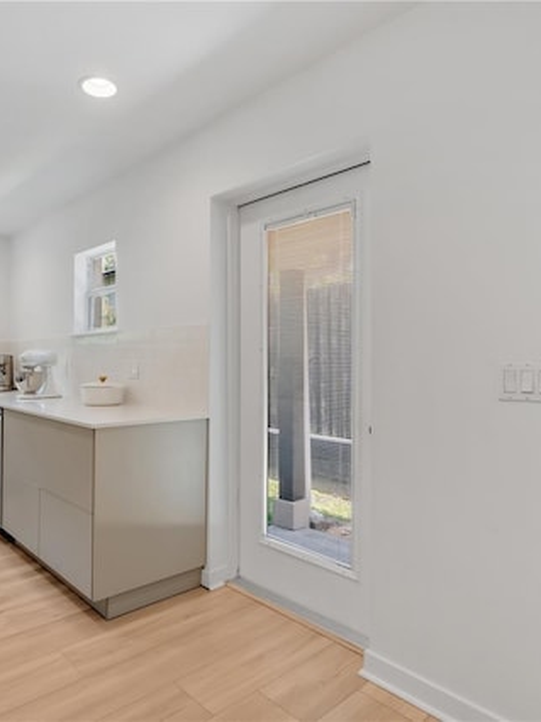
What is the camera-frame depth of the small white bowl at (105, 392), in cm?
307.4
